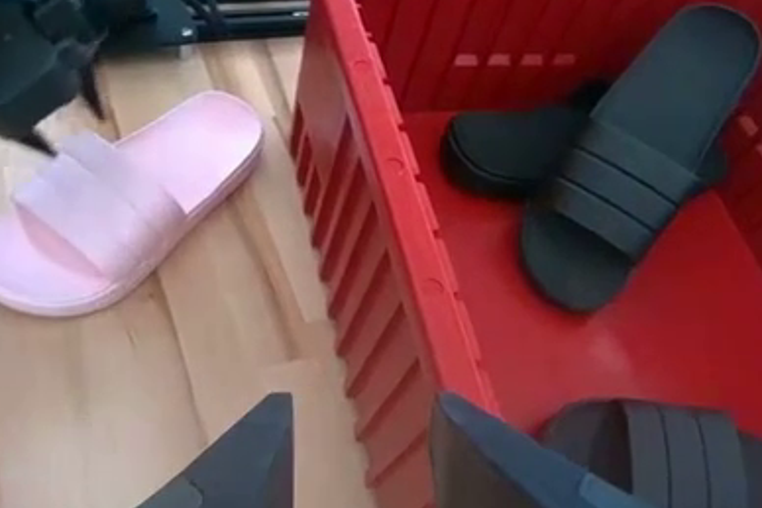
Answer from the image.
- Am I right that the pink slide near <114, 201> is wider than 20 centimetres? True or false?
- false
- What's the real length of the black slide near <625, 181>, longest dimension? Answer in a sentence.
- I'd put the black slide near <625, 181> at 25.3 centimetres.
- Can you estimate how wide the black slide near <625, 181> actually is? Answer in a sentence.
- That'd be about 9.1 centimetres.
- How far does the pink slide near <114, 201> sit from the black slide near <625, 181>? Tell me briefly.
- About 36.3 centimetres apart.
